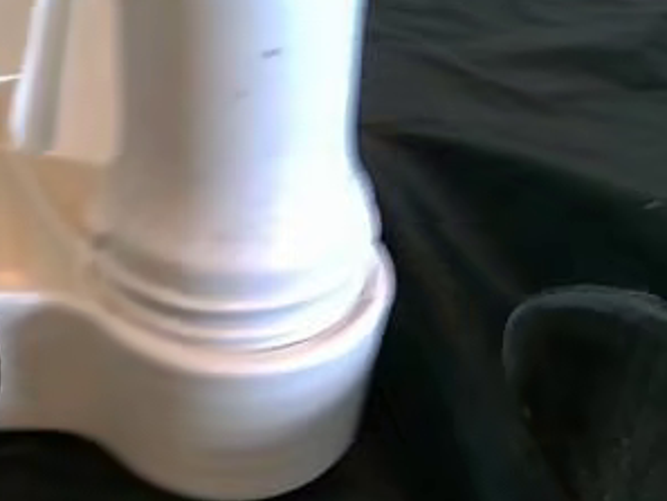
Is the spot at 605,457 less than 50 mm out from the lens?
Answer:
No.
What's the range from the camera to the corner leg at 236,59 in millimetres? Roughly is fine. Reply in plain English.
Answer:
The depth of the corner leg at 236,59 is 117 mm.
Roughly how far is the corner leg at 236,59 from the spot at 609,61 in the actual scene in millimetres? Roughly is fine. Reply in plain English.
Answer:
Between the corner leg at 236,59 and the spot at 609,61, the distance is 284 mm.
How far does the camera sit from the spot at 609,61 in millimetres? Roughly is fine. Reply in plain English.
Answer:
The photo places the spot at 609,61 at a depth of 372 mm.
Which object, the spot at 140,466 or the spot at 126,115, has more distance to the camera? Reply in plain English.
Answer:
Looking at the spot at 140,466 and the spot at 126,115, the one further back is the spot at 140,466.
